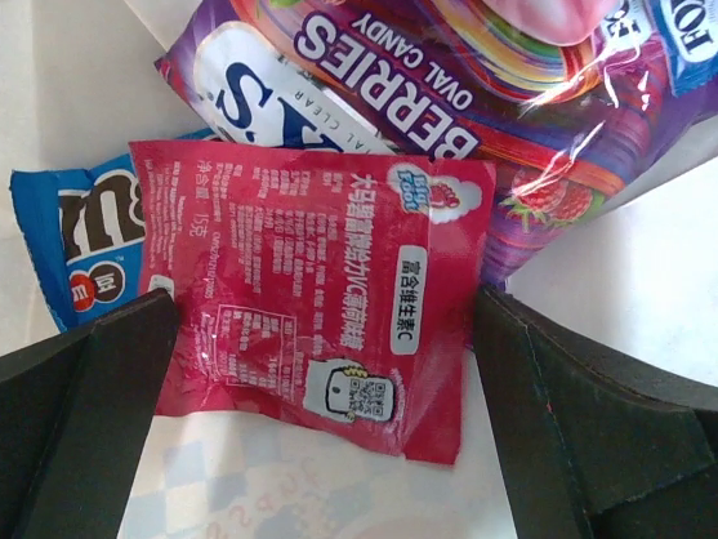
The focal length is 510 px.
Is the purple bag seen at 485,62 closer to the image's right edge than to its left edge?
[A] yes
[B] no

[A] yes

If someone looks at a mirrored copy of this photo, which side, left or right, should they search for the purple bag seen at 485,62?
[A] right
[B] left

[B] left

